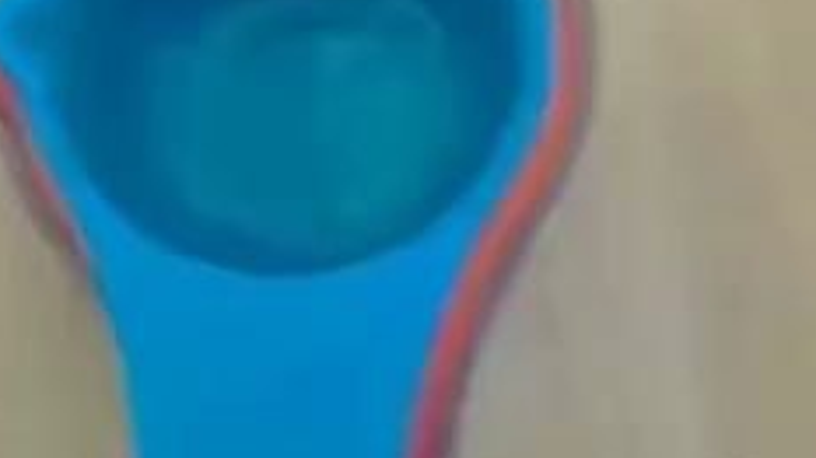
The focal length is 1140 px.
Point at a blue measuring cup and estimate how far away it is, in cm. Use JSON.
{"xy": [278, 61], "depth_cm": 20.2}
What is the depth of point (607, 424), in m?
0.201
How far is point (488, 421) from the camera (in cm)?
20.2
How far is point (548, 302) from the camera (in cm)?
20.4
